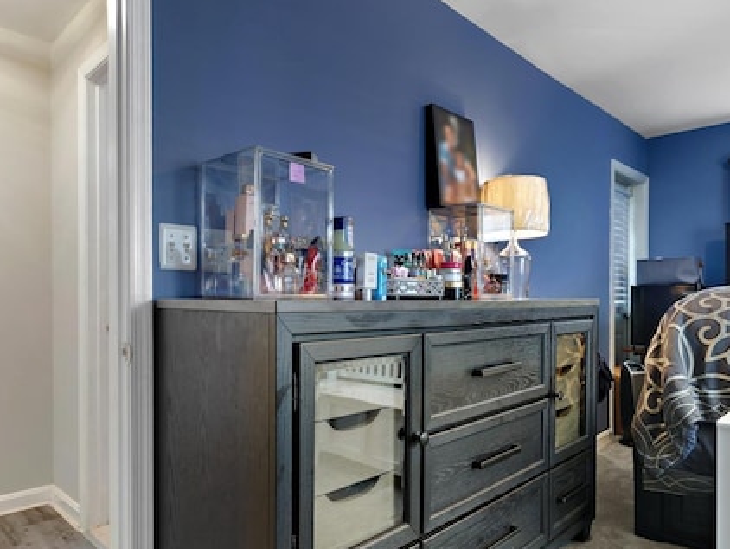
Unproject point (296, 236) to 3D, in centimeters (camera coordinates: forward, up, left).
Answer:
(164, 12, 22)

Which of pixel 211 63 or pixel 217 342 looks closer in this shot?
pixel 217 342

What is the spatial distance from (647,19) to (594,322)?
1.61 m

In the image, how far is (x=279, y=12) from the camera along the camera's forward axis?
176 cm

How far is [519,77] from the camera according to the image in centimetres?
310

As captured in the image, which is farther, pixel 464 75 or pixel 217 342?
pixel 464 75

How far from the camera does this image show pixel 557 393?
203cm

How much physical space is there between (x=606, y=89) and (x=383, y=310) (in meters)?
3.21

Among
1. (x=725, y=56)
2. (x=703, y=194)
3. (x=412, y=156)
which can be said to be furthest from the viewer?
(x=703, y=194)

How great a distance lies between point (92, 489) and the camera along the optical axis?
2.15 metres

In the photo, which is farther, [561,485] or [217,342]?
[561,485]

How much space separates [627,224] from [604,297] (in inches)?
45.7

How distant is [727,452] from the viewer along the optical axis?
5.48 ft

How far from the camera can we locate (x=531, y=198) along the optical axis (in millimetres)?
2725

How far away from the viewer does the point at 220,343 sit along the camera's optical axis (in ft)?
3.68

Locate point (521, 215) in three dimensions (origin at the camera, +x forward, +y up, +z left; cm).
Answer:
(271, 29, -77)

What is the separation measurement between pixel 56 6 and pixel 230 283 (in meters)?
1.68

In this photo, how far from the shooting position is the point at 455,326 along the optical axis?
1.48 m

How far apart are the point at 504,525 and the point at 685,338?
43.5 inches

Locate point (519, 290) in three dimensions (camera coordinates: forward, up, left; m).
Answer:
(2.75, -0.09, -0.78)

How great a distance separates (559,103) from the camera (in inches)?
138

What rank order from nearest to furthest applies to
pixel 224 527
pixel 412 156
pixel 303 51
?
pixel 224 527
pixel 303 51
pixel 412 156

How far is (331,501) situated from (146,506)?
50 centimetres
